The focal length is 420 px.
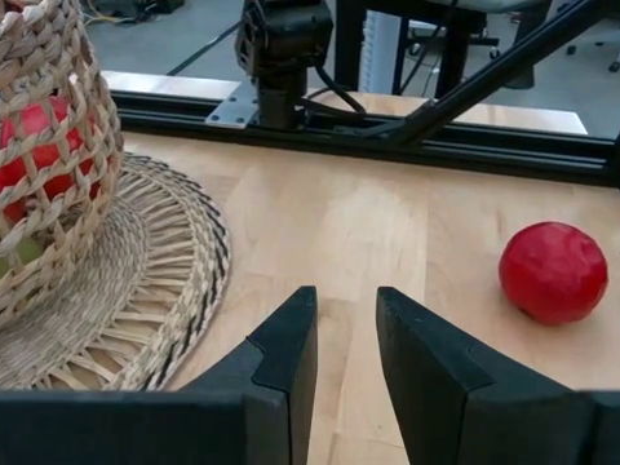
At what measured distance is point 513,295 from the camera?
0.934 feet

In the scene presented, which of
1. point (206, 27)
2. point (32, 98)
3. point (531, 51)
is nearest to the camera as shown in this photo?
point (32, 98)

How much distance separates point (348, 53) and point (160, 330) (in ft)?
3.092

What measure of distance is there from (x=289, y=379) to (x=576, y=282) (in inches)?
10.17

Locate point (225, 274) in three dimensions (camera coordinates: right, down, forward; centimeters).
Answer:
(-6.4, 3.2, 31.7)

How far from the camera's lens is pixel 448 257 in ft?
1.109

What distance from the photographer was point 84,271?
318mm

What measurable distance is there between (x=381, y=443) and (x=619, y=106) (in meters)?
2.773

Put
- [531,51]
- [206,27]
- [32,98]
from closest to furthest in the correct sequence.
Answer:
[32,98] → [531,51] → [206,27]

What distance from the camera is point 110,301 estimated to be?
0.974 ft

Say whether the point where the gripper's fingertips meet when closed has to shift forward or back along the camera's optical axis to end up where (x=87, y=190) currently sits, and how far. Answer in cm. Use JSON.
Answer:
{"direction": "forward", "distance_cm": 14.0}

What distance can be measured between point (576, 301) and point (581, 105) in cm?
256.8

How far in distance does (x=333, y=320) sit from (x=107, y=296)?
0.539ft

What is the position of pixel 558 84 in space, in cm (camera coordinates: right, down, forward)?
(150.9, -89.8, 254.4)

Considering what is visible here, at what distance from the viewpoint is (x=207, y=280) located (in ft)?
1.023

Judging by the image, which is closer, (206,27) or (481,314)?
(481,314)

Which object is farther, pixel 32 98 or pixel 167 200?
pixel 167 200

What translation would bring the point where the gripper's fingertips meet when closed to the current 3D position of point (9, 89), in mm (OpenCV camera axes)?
(-145, -85, 77)

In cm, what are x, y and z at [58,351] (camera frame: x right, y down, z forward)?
(-16.1, 7.7, 26.4)

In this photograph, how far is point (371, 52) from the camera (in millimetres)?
1576

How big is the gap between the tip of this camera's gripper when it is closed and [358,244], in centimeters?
24.3

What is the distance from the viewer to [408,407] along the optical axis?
0.081 meters

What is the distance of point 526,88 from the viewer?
2499 mm

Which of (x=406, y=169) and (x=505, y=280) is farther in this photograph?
(x=406, y=169)

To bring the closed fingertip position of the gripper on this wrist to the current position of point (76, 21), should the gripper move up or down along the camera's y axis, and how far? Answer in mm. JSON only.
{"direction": "up", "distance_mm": 145}

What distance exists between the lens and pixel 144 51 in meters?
3.131

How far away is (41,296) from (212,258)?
0.118 meters
